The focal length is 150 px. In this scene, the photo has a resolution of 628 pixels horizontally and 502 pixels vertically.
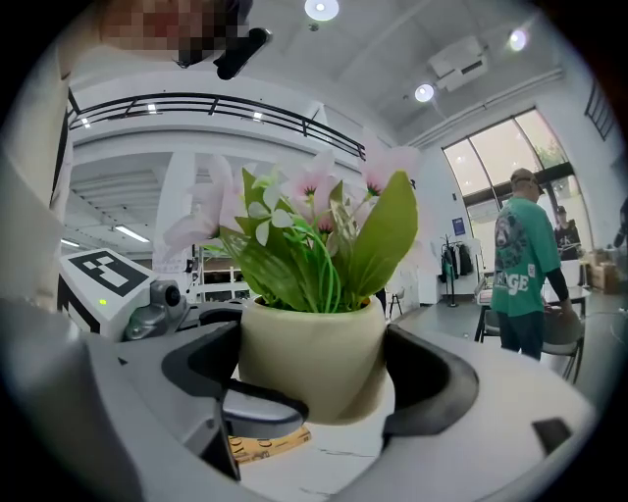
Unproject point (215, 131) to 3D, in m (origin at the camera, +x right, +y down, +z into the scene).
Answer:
(-1.016, -1.235, 1.120)

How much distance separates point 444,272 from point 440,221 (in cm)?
143.9

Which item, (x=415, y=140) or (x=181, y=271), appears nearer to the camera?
(x=181, y=271)

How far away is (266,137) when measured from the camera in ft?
4.464

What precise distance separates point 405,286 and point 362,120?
489.4cm

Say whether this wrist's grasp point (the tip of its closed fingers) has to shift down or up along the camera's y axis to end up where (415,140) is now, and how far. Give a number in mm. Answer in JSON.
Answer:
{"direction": "up", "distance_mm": 3439}

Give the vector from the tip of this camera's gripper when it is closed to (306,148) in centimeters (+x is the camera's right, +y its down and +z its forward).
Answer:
(-7.6, -130.3, 149.3)

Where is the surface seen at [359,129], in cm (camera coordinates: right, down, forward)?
(125.3, -328.4, 326.7)

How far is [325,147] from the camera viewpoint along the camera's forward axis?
5.667ft

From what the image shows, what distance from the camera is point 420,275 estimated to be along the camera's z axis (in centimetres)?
358.2

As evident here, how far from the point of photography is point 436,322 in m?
2.253

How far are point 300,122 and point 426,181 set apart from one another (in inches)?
159.11

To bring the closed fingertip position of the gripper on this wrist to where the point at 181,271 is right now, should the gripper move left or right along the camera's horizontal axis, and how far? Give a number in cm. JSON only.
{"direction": "left", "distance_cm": 96.6}

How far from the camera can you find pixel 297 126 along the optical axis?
6.492ft

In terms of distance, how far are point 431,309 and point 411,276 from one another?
3.553ft

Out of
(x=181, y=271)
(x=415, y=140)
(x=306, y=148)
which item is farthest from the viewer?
(x=415, y=140)

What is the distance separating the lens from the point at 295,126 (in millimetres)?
1965

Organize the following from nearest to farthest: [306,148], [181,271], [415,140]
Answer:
1. [181,271]
2. [306,148]
3. [415,140]

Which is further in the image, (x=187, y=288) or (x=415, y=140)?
(x=415, y=140)

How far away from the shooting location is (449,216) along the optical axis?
3170 millimetres

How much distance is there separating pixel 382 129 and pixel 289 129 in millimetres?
3562

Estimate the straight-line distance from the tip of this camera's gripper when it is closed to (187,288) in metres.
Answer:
1.232

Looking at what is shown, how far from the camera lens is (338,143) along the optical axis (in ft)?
7.960

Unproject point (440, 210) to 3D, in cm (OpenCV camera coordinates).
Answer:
(361.6, -115.5, 339.6)

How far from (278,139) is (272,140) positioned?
67 mm

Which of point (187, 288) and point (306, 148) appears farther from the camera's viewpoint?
point (306, 148)

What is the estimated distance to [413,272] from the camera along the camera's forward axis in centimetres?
372.7
